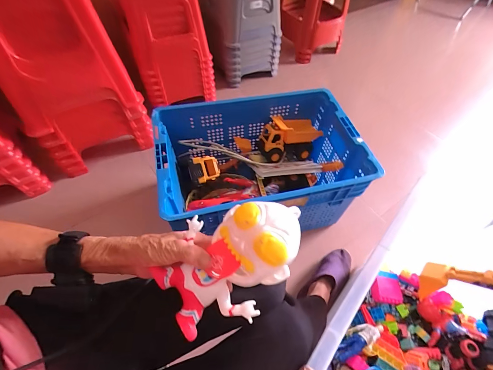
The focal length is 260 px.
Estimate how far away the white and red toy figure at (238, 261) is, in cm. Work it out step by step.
Edges: (176, 318), (299, 223)
Real size ≈ 20.0 cm
Size in the image = sqrt((299 - 176)^2 + (318 - 223)^2) = 155 px
Distance from the camera = focal length * real size / size in the image = 260 * 20.0 / 155 = 33.5 cm
